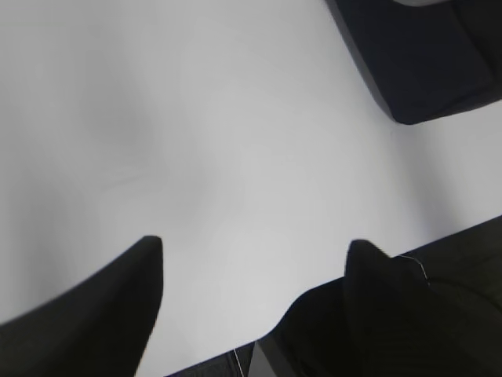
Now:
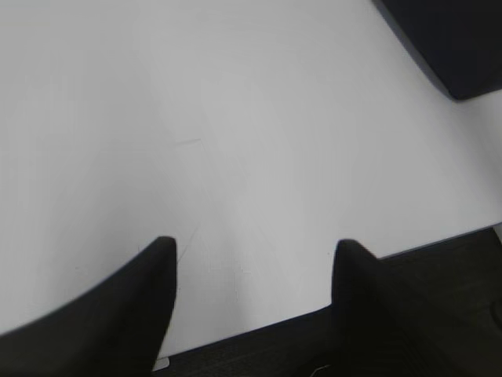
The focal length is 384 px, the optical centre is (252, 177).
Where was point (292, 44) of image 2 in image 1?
[219, 66]
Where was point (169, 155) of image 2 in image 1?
[93, 220]
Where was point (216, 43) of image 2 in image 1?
[131, 72]
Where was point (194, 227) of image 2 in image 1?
hidden
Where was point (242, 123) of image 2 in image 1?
[169, 174]
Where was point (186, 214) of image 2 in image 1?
hidden
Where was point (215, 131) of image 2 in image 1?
[140, 186]
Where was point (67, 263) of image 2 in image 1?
hidden
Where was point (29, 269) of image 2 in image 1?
out of view
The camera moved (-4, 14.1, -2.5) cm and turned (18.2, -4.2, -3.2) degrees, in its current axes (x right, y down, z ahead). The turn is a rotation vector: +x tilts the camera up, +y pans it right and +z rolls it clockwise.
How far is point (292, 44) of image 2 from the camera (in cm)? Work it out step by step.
Same point in image 1: (219, 66)
Lens distortion: small
With the camera's turn undone = (219, 66) rotated by (-18.2, 4.2, 3.2) degrees = (251, 190)
Disparity in y = 190 - 44 = 146 px
Pixels from centre = 190 - 177 = 13 px
Depth = (focal length × move down - pixels from centre × move ahead) / disparity = (384 × 14.1 - 13 × (-2.5)) / 146 = (5414.4 - (-32.5)) / 146 = 5446.9 / 146 = 37.3 cm
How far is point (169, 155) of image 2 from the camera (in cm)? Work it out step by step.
Same point in image 1: (93, 220)
Lens distortion: small
With the camera's turn undone = (93, 220) rotated by (-18.2, 4.2, 3.2) degrees = (107, 340)
Disparity in y = 340 - 155 = 185 px
Pixels from centre = 340 - 177 = 163 px
Depth = (focal length × move down - pixels from centre × move ahead) / disparity = (384 × 14.1 - 163 × (-2.5)) / 185 = (5414.4 - (-407.5)) / 185 = 5821.9 / 185 = 31.5 cm
